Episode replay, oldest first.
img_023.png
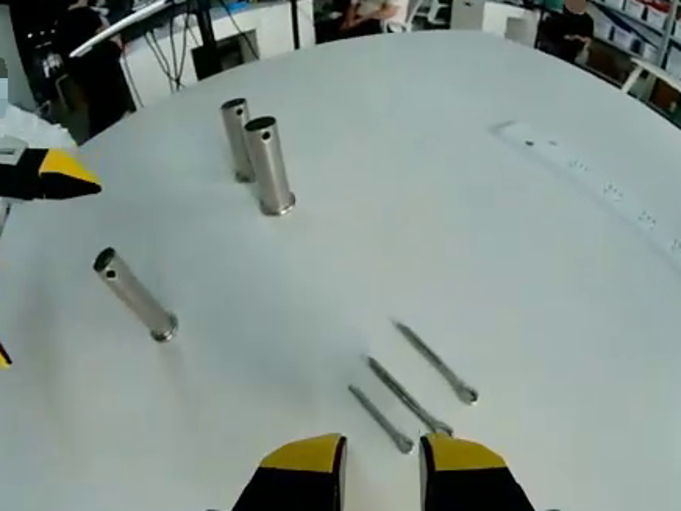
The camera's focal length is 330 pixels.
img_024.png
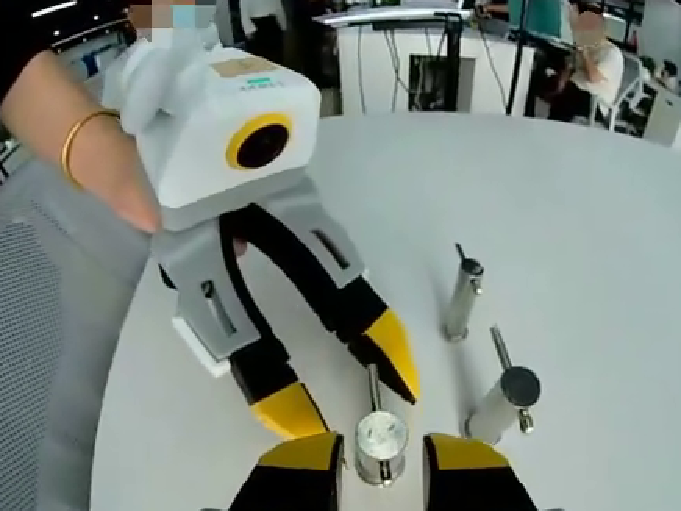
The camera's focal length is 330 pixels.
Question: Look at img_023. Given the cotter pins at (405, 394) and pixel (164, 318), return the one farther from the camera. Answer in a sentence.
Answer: Ranking the cotter pins at (405, 394) and pixel (164, 318) by depth, the farther comes out as pixel (164, 318).

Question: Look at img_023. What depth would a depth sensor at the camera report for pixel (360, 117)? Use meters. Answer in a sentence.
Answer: From where the picture was taken, pixel (360, 117) is about 0.316 metres away.

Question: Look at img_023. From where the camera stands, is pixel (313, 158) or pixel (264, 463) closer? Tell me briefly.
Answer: Depth-wise, of pixel (313, 158) and pixel (264, 463), the nearer is pixel (264, 463).

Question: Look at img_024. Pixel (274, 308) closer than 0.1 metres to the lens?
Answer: no

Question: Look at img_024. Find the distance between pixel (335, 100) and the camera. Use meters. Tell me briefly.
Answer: Pixel (335, 100) has a depth from the camera of 2.639 metres.

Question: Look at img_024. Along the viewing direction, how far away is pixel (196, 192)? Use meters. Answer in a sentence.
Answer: Seen from the camera, pixel (196, 192) lies at a depth of 0.119 metres.

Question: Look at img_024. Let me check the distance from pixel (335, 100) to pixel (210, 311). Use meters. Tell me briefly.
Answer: The straight-line distance between pixel (335, 100) and pixel (210, 311) is 2.855 metres.

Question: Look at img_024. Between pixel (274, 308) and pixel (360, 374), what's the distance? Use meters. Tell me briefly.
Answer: The estimated distance from pixel (360, 374) to pixel (274, 308) is 0.082 metres.

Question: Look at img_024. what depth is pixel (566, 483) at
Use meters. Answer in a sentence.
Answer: The estimated depth of pixel (566, 483) from the camera is 0.122 metres.

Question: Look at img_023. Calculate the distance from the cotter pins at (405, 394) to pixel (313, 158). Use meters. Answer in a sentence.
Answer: The direct distance between the cotter pins at (405, 394) and pixel (313, 158) works out to 0.201 metres.

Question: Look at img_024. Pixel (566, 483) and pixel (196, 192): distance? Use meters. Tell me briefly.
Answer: The Euclidean distance from pixel (566, 483) to pixel (196, 192) measures 0.240 metres.

